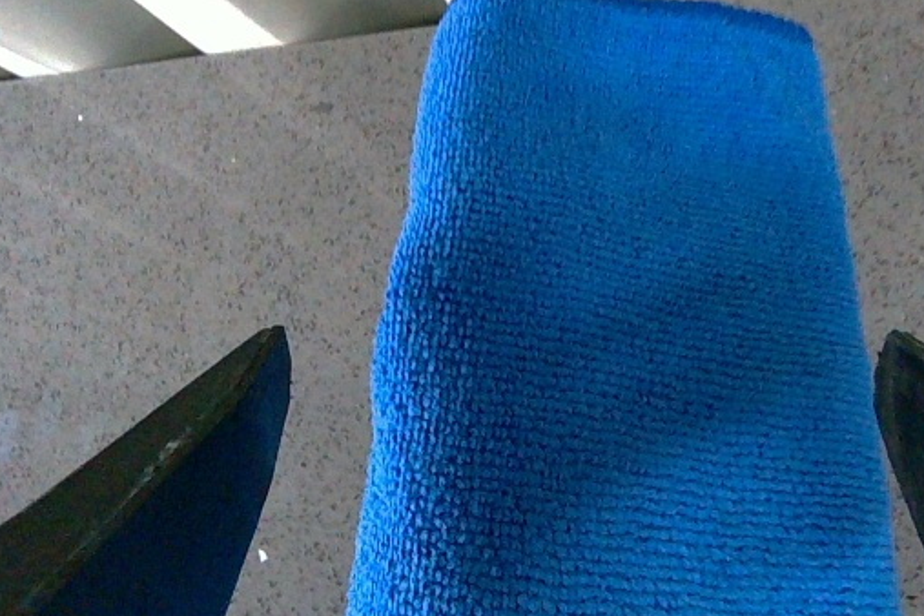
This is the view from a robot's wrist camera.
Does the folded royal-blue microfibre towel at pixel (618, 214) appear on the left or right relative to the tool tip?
In this image, the folded royal-blue microfibre towel at pixel (618, 214) sits on the gripper's right.

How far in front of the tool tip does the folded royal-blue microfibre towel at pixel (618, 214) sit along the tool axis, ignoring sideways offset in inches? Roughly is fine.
Projected onto the approach axis, the distance from the fingertips to the folded royal-blue microfibre towel at pixel (618, 214) comes to 2 in.

